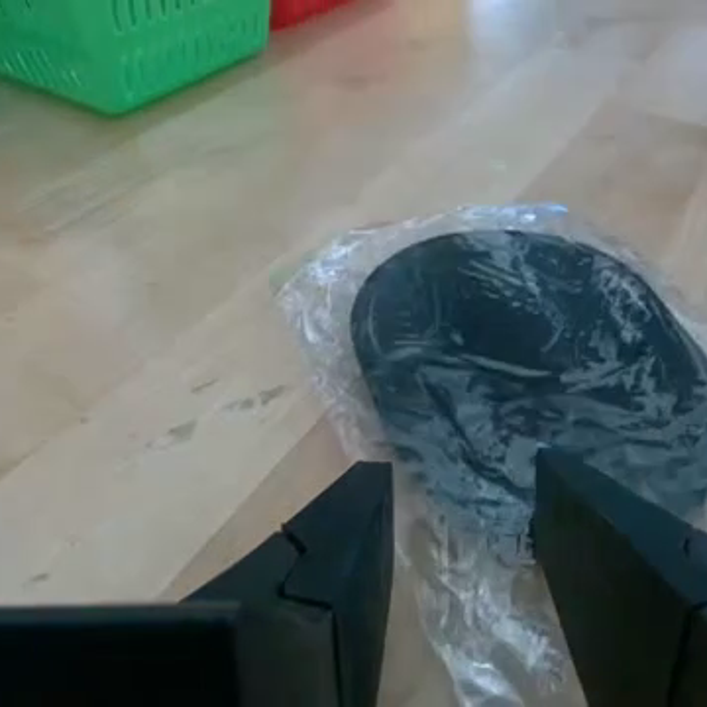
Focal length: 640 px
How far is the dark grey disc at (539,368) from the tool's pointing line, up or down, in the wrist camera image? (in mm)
up: 5 mm
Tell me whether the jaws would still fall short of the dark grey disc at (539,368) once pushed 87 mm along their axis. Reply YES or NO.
NO
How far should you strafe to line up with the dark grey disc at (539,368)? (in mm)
right: 21 mm
